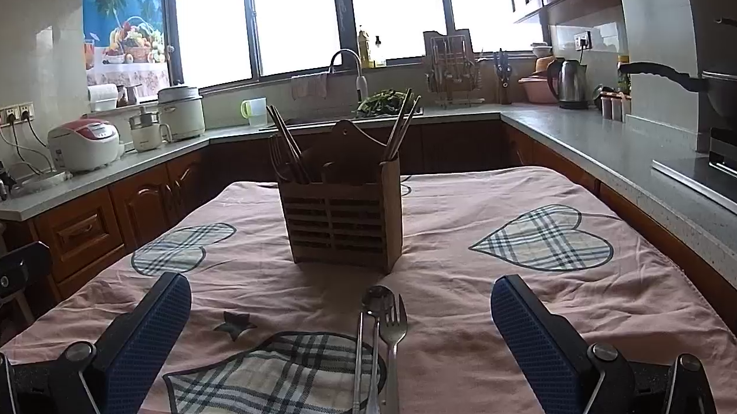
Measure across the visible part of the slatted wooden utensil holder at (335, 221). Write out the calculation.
Actual size ~ 15.5 cm
Edge pixels: (289, 235), (401, 213)
Apparent size = sqrt((401 - 289)**2 + (235 - 213)**2) = 114 px
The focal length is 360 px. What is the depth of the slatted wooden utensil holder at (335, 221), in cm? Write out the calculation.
Depth = focal length * actual size / apparent size = 360 * 15.5 / 114 = 48.9 cm
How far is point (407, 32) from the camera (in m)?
2.166
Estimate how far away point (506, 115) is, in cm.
132.3
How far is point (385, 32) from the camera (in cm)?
219.8
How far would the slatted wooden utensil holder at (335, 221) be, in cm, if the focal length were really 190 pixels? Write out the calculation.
Depth = focal length * actual size / apparent size = 190 * 15.5 / 114 = 25.8 cm
